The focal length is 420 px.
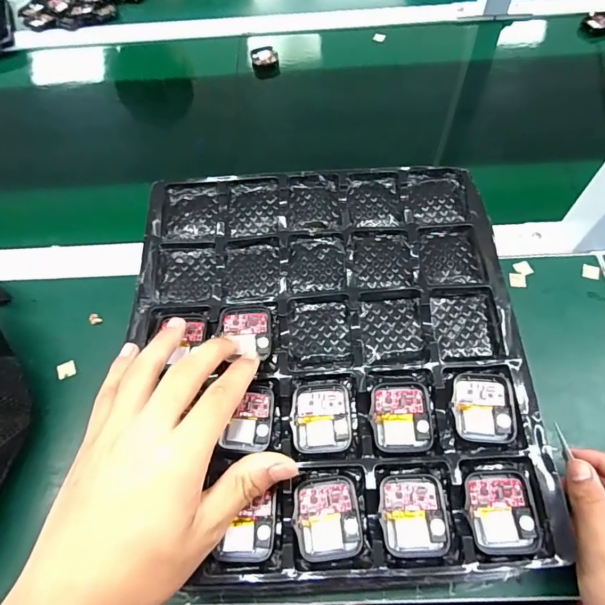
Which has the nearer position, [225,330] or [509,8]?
[225,330]

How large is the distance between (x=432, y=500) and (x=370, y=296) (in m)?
0.135

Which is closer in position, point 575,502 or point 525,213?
point 575,502

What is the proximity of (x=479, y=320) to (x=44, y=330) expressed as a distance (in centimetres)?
42.5

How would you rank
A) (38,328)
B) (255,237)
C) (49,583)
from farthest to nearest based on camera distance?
(38,328)
(255,237)
(49,583)

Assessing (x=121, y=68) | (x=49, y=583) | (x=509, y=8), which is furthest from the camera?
(x=121, y=68)

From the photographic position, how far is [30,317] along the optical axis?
45.7 cm

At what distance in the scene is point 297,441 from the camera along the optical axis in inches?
10.53

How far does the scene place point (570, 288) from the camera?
1.380 feet

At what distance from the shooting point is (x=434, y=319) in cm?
29.5

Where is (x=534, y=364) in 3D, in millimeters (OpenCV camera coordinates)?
(226, 60, 406)

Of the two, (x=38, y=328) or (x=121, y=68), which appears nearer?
(x=38, y=328)

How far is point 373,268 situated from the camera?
0.318 metres

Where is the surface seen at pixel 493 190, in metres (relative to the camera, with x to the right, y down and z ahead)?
(0.255, -0.149, 0.558)

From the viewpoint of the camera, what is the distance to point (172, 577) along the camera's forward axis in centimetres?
20.7

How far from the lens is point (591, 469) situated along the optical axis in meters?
0.303

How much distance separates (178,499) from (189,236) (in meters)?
0.204

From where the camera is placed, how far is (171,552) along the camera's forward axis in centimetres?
20.3

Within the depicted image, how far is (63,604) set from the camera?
0.190 metres

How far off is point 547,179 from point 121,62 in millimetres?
1053

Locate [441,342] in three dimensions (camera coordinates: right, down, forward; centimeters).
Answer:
(9.5, 2.7, 28.7)

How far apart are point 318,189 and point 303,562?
10.58 inches

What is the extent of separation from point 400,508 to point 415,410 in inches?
2.27
